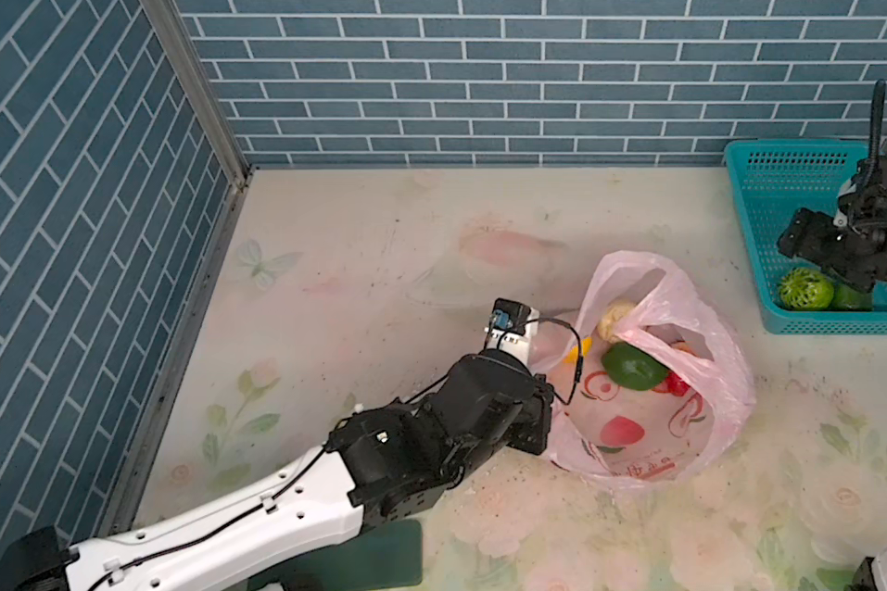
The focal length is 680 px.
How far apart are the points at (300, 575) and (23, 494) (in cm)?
34.1
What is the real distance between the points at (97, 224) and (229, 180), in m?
0.393
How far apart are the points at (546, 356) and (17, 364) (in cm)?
57.3
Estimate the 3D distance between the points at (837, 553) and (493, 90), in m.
0.833
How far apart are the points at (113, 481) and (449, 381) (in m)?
0.652
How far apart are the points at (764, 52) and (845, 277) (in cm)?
40.9
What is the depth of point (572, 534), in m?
0.841
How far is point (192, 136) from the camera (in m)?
1.137
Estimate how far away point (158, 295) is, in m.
1.023
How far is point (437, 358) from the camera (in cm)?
99.7
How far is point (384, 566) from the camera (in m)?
0.814
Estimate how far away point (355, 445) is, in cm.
53.5
